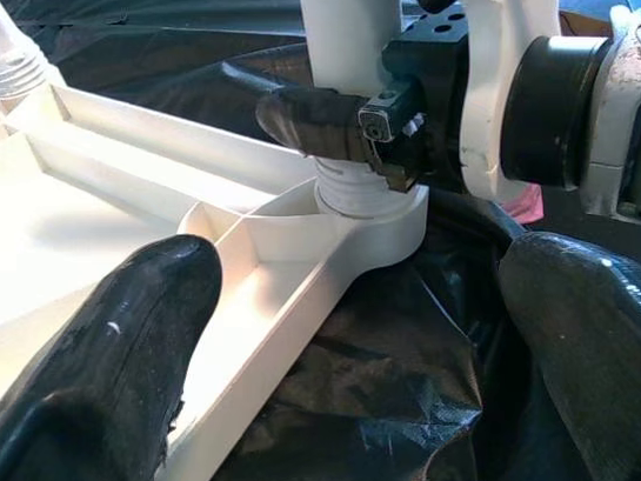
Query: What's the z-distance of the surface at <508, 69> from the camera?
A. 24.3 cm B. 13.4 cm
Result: B
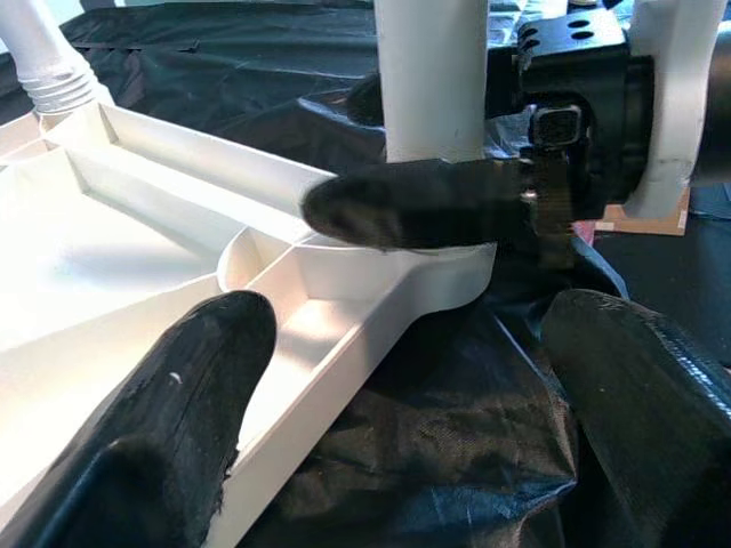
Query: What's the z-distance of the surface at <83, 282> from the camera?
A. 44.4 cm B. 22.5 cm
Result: B
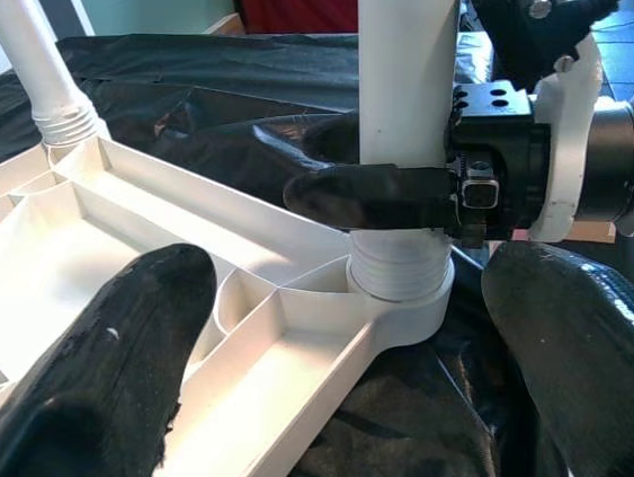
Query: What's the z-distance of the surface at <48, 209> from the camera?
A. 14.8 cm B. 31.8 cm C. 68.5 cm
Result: B
